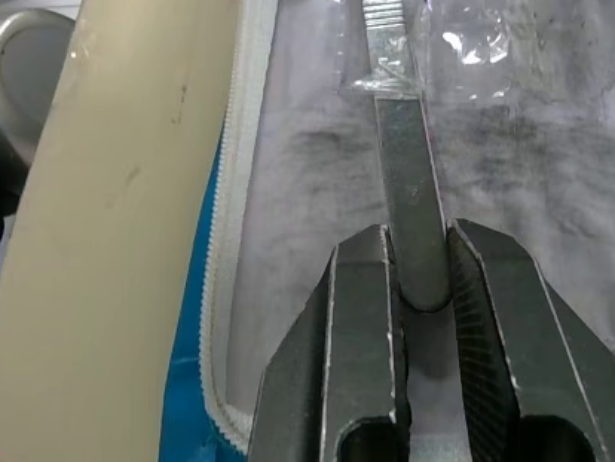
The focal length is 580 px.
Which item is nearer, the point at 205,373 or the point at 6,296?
the point at 205,373

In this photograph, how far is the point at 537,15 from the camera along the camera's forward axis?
0.395 ft

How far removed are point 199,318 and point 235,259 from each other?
0.043 feet

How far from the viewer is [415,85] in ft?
0.378

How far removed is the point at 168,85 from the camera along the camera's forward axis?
138 millimetres

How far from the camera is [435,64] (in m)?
0.118

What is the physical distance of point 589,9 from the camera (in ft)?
0.390

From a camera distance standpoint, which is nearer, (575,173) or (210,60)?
(575,173)

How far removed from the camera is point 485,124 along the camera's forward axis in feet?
0.367

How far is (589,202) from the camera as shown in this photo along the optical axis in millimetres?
103

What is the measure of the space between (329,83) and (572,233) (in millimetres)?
57

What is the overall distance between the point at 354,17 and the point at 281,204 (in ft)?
0.153

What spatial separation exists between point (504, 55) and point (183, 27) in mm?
78

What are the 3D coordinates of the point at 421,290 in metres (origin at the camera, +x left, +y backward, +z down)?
(-0.019, -0.099, 0.010)

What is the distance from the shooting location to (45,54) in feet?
0.964

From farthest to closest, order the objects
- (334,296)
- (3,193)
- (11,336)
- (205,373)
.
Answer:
1. (3,193)
2. (11,336)
3. (205,373)
4. (334,296)

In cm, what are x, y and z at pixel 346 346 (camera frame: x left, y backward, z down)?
(-0.5, -6.6, 1.3)

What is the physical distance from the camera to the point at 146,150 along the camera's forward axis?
0.132m

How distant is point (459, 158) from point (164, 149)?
6.4cm

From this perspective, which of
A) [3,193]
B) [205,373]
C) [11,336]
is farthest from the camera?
[3,193]

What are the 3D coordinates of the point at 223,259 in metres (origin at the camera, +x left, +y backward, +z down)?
(0.015, -0.107, 0.005)

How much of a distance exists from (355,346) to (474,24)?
85 mm

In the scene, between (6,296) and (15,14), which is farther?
(15,14)
